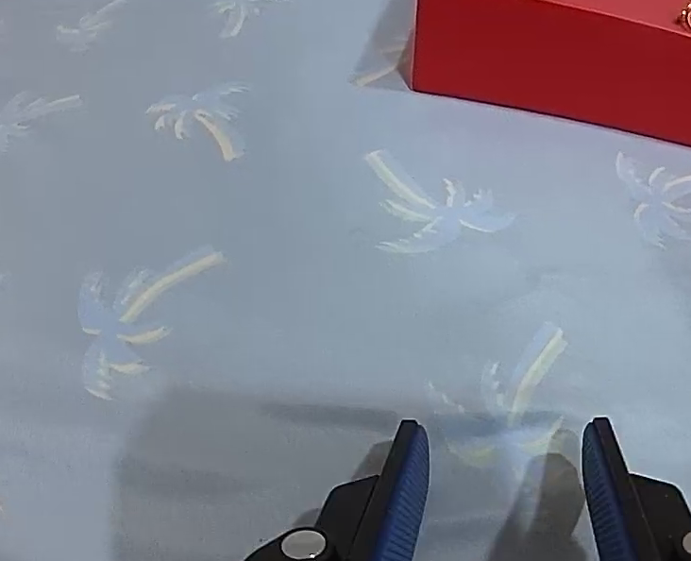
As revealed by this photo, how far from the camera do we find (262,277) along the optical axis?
0.165 metres

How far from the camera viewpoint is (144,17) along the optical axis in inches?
10.75

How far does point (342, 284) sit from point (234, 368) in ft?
0.125

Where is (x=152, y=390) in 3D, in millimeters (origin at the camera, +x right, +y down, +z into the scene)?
(-51, 27, 143)

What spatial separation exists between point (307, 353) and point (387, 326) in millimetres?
22

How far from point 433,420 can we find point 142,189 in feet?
0.407

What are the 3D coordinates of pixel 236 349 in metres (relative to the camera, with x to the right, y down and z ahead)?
(-0.029, 0.018, 0.150)

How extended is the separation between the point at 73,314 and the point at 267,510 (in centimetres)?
8.3

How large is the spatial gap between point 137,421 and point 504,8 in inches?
6.72

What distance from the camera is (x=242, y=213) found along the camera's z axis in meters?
0.180

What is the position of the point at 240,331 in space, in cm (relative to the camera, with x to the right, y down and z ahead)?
(-2.8, 1.3, 15.4)

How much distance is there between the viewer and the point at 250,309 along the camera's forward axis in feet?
0.518

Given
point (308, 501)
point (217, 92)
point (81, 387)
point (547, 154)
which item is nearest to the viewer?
point (308, 501)

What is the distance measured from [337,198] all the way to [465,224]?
0.135 ft

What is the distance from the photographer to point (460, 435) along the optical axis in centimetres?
13.2

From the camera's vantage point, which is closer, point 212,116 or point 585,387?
point 585,387

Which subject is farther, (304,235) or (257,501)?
(304,235)

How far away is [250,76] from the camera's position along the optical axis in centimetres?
23.1

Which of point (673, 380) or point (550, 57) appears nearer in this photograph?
point (673, 380)

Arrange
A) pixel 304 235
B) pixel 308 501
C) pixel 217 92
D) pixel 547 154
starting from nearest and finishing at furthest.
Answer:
1. pixel 308 501
2. pixel 304 235
3. pixel 547 154
4. pixel 217 92

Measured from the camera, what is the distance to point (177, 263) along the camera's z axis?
0.169m

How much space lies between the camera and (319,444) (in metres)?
0.133

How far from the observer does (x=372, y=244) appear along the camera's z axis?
170 mm
